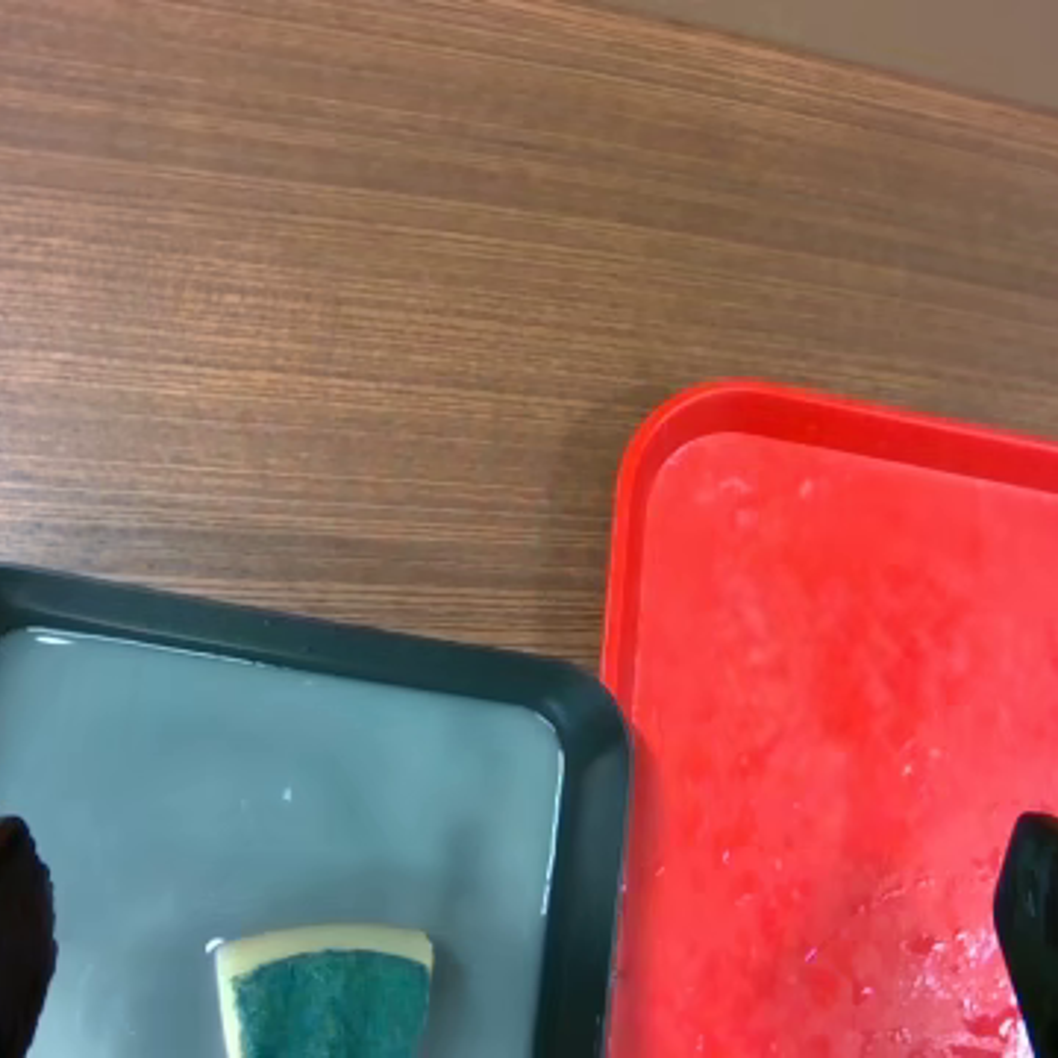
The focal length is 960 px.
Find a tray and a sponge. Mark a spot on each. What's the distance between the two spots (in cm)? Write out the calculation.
Tray: at (265, 768), depth: about 26.8 cm
Sponge: at (324, 985), depth: about 22.9 cm
Difference across the image: about 5.0 cm
Depth difference = 26.8 - 22.9 = 3.9 cm
Total distance = sqrt(difference across the image^2 + depth difference^2) = sqrt(5.0^2 + 3.9^2) = 6.3 cm
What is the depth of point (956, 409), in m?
0.36
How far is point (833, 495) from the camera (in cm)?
33.0
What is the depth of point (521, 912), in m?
0.27
